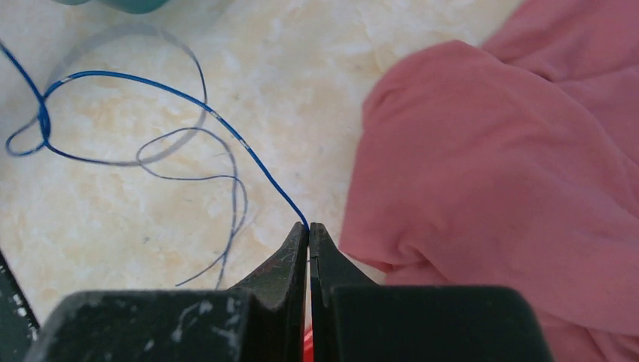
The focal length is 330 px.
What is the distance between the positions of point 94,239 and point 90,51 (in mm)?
226

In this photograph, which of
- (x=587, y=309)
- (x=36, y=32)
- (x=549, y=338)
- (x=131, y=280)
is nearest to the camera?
(x=587, y=309)

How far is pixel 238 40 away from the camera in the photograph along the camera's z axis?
1.100 ft

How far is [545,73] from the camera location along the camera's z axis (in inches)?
8.53

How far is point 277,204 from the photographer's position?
0.303 m

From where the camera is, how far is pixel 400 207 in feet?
0.720

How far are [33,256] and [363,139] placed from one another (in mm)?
407

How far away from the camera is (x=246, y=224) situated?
12.15 inches

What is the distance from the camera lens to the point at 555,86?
0.670 ft

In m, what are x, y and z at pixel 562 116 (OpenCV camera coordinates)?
(0.152, -0.042, 0.202)

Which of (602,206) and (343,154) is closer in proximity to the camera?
(602,206)

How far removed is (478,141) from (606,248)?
9.6cm

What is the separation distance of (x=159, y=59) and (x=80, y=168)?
15.6 centimetres

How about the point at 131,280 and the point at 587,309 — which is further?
the point at 131,280

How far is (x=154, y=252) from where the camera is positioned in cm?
33.2

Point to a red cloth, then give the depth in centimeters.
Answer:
(496, 166), 20.0 centimeters

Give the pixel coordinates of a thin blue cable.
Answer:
(112, 73)

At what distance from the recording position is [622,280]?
185 mm

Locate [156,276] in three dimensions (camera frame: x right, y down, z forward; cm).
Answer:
(-16.6, 9.4, 32.8)
